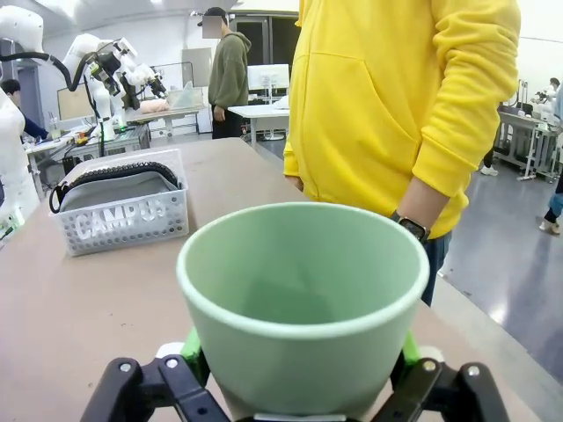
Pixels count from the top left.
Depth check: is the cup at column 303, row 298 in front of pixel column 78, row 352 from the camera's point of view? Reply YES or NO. YES
